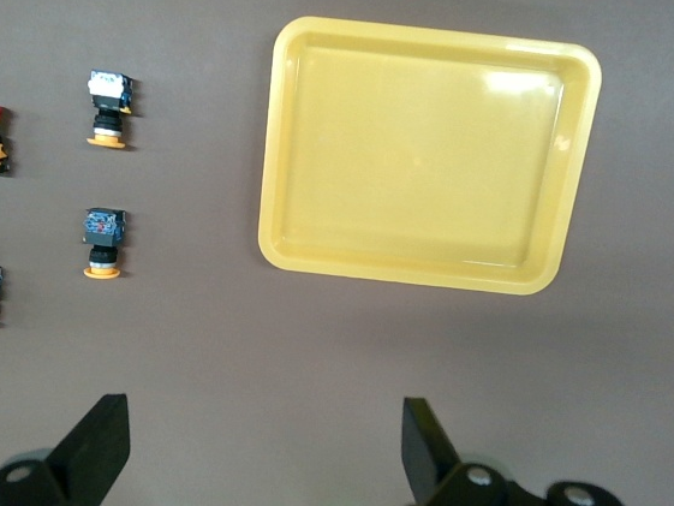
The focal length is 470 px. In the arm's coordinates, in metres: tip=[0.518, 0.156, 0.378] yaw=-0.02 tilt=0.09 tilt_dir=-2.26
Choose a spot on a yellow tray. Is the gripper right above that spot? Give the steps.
Yellow tray: at (425, 152)
Spot straight below the gripper: (307, 229)
Error right in the picture ~ 0.131 m
Error up in the picture ~ 0.087 m
Picture right, in the arm's axes = (cos(yaw), sin(yaw)) = (cos(-0.02), sin(-0.02)) = (1.000, -0.020)
Picture up, in the arm's axes = (-sin(yaw), cos(yaw)) = (0.020, 1.000)
Move = error right * picture right + error up * picture up = 0.131 * (1.000, -0.020) + 0.087 * (0.020, 1.000) = (0.133, 0.084) m
Target = tip + move = (0.518, 0.156) + (0.133, 0.084) = (0.651, 0.240) m
Distance to move = sqrt(0.133**2 + 0.084**2) = 0.157 m
Lined up (within 0.02 m)? 0.157 >= 0.02, so no
